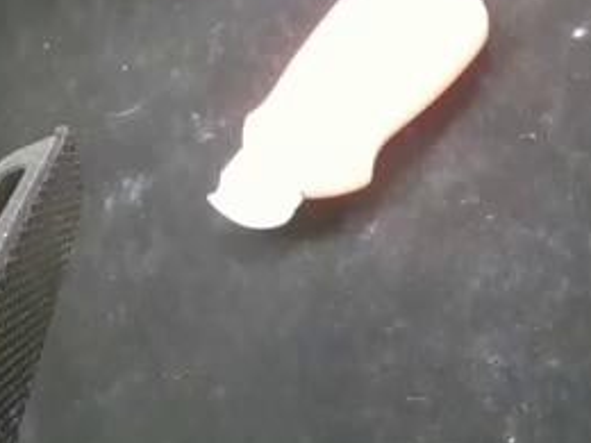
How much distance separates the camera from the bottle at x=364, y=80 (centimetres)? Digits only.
26.2

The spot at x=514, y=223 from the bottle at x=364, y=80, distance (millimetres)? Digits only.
72

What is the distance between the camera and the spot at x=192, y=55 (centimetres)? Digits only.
33.0

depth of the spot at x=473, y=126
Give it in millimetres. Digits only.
264

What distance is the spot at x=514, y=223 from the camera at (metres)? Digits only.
0.241

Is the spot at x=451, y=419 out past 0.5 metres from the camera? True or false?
false

